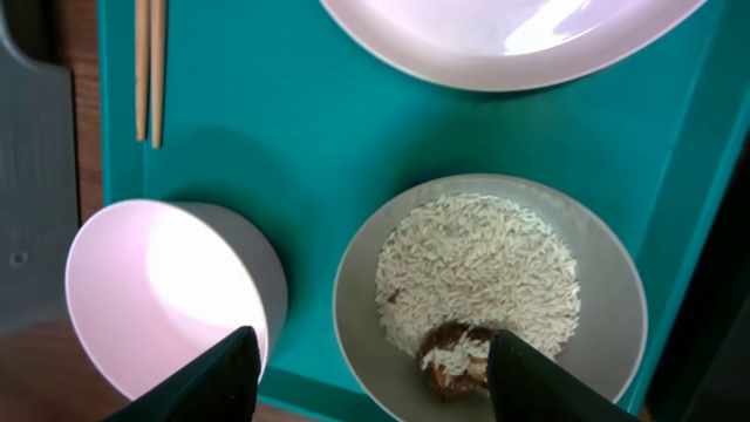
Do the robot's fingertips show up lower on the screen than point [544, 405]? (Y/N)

N

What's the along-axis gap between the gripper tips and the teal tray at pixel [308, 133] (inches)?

About 5.0in

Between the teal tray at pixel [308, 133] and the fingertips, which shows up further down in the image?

The fingertips

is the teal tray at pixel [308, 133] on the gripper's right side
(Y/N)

N

